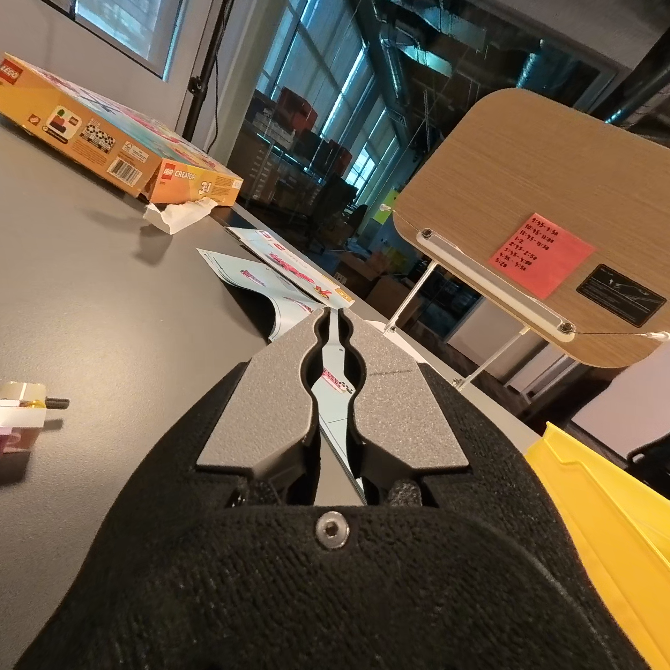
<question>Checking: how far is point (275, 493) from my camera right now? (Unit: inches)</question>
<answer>It's 2.3 inches away.</answer>
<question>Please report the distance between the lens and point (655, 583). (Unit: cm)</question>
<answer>Point (655, 583) sits about 12.0 centimeters away.</answer>
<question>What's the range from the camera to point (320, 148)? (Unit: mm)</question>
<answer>That's 4155 millimeters.</answer>
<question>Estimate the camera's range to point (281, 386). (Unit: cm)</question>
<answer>Maybe 8.6 centimeters.</answer>
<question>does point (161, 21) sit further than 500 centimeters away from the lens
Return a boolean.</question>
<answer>false</answer>
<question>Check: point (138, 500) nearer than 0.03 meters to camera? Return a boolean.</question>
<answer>false</answer>
